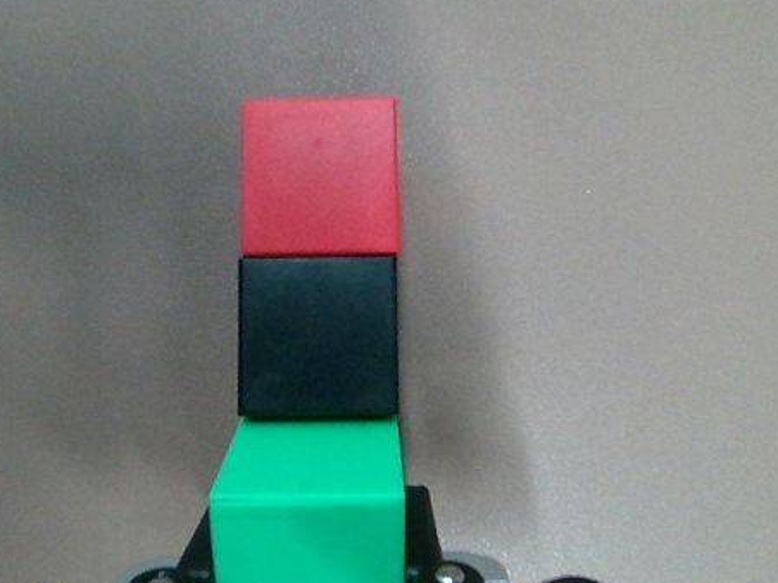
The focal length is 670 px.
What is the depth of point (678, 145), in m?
0.18
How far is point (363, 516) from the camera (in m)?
0.12
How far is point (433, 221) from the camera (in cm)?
17.9
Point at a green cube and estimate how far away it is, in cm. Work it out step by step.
Position in the image: (309, 494)
Endpoints: (213, 539), (404, 539)
Size in pixels = 404 - 213 = 191 px
Physical size ≈ 3.4 cm
Depth = focal length · physical size / size in pixels = 670 · 3.4 / 191 = 11.9 cm
